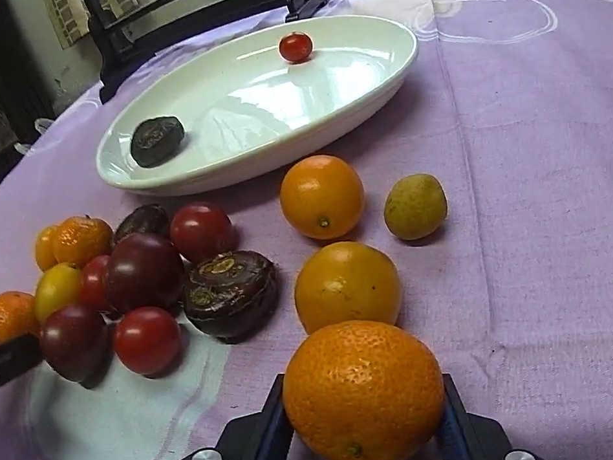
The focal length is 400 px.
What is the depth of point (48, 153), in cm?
40.3
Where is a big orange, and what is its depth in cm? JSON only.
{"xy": [364, 393], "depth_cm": 9.2}
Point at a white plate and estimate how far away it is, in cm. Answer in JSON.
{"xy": [253, 113], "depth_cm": 27.2}
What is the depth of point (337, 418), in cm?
9.2
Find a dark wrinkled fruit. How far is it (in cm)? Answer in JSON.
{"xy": [231, 291], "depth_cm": 14.7}
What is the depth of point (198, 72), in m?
0.33
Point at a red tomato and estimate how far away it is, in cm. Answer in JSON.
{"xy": [202, 230], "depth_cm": 17.3}
